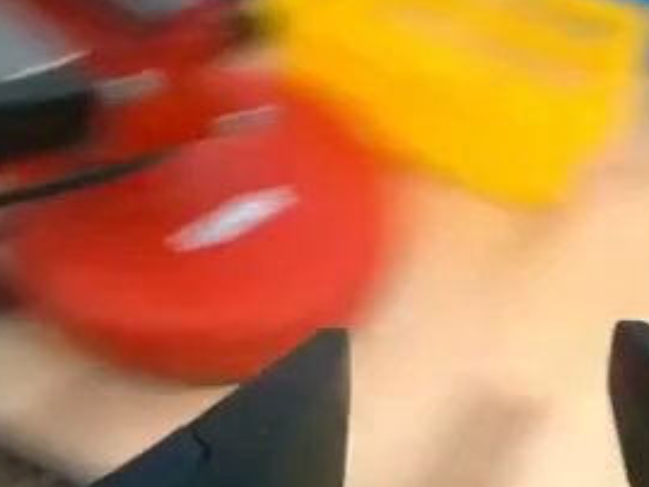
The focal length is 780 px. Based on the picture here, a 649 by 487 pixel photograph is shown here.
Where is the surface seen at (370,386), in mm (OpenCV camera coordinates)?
(17, 50, 273)

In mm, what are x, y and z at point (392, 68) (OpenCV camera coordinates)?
(27, -70, 308)

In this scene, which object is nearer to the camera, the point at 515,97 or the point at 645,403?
the point at 645,403

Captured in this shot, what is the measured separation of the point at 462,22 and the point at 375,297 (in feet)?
0.587

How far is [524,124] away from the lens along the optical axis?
29.7cm

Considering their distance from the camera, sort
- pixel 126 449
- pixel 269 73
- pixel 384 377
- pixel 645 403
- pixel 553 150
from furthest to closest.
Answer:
pixel 269 73
pixel 553 150
pixel 384 377
pixel 126 449
pixel 645 403

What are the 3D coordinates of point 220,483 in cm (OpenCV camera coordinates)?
(-0.8, 1.9, 6.5)

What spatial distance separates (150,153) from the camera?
275mm

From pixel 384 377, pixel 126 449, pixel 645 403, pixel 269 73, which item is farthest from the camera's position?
pixel 269 73

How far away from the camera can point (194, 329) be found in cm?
25.7

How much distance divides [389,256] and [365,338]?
3.5 cm

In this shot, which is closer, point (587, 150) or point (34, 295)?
point (34, 295)

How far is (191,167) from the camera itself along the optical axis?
0.295m

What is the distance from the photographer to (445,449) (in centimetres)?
25.9

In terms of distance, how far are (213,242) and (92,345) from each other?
5.1cm

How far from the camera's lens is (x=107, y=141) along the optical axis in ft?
0.880

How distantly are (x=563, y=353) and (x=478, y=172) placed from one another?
0.286 ft

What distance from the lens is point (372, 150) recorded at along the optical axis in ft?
1.042

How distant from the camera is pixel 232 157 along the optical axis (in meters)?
0.301

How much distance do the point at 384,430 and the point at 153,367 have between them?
79 mm

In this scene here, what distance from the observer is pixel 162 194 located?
286 millimetres

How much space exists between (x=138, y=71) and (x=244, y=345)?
0.094m

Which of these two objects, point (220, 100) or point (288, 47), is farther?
point (288, 47)
